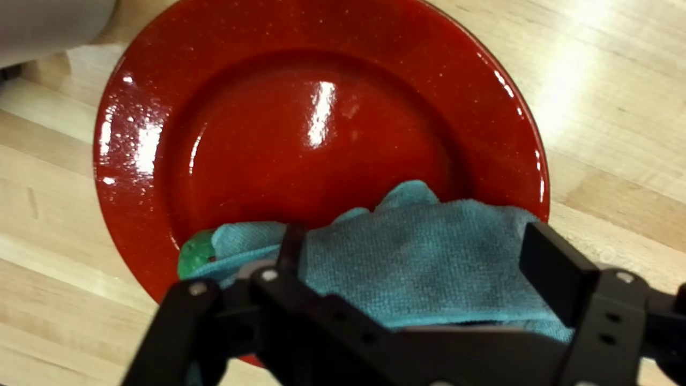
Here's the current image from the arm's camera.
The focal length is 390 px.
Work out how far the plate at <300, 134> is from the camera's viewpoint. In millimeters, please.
225

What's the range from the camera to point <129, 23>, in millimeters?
217

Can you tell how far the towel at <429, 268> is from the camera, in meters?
0.180

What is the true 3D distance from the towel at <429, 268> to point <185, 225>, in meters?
0.163

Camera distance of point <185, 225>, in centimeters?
25.8

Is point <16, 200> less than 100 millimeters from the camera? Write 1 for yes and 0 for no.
0

